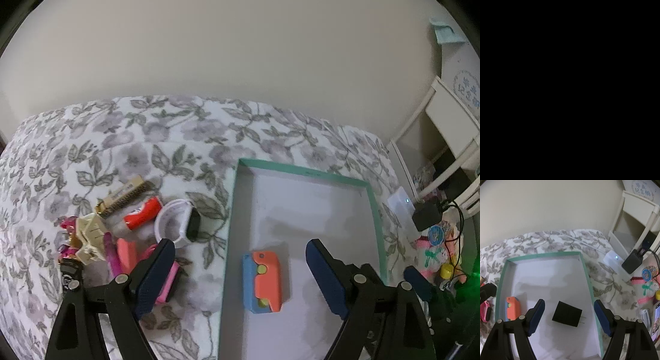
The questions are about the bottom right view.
estimated 3D distance, the white charger near [614, 261] to the black plug adapter near [567, 314]	20.7 cm.
the white charger near [614, 261] z-depth	24.3 cm.
the black plug adapter near [567, 314] distance from lens	14.5 cm.
less depth (the spot at [520, 268] vs the spot at [508, 300])	The spot at [508, 300].
the spot at [540, 266] camera depth	23.3 cm.
camera-to-spot at [537, 312] distance	7.9 cm.
depth separation the spot at [555, 293] to the spot at [540, 244]	10.0 cm.
estimated depth of the spot at [520, 240]	30.5 cm.
